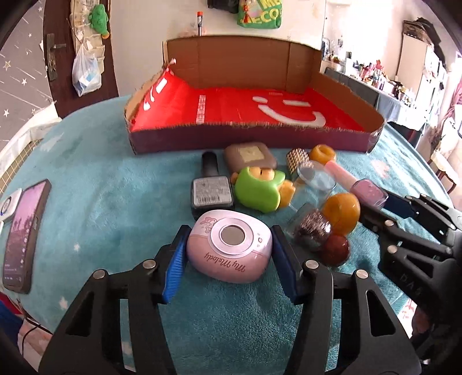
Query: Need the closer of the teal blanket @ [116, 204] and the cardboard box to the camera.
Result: the teal blanket
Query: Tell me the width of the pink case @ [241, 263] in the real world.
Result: 0.049 m
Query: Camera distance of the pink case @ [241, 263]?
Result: 0.089 m
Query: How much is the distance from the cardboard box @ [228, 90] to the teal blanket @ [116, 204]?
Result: 0.343 m
